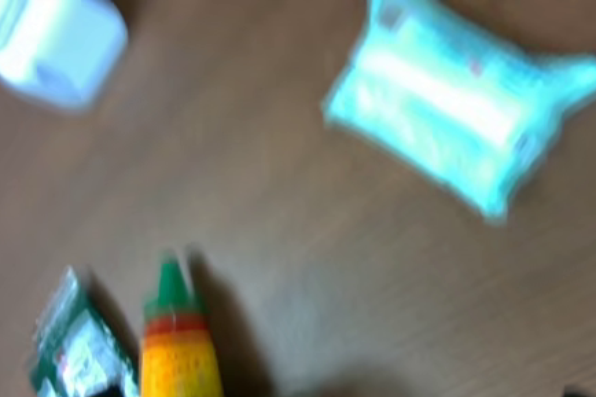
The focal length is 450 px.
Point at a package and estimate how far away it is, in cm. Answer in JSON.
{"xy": [444, 94], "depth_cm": 21.1}
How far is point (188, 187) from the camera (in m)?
0.33
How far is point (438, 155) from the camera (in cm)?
23.0
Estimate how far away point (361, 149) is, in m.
0.27
